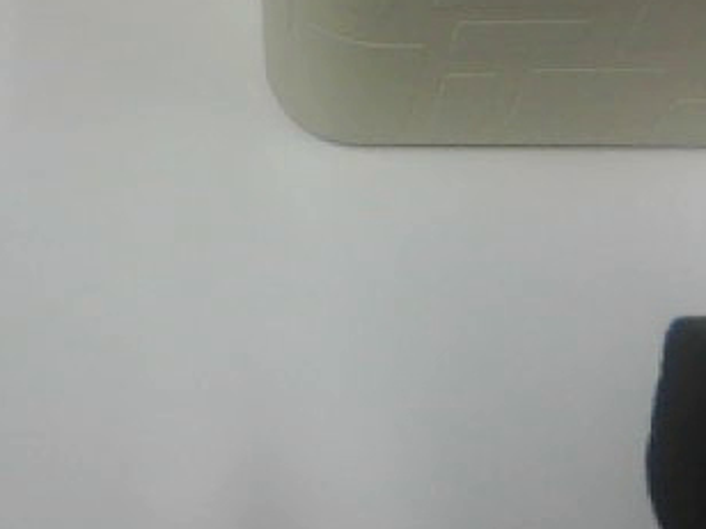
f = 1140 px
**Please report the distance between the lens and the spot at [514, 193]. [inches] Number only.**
15.9

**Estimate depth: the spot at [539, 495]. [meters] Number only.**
0.360

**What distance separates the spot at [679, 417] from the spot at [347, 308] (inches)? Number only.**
10.1

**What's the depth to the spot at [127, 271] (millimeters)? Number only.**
370

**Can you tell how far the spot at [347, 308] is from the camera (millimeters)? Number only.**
376

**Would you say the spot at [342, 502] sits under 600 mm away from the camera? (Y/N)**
Y

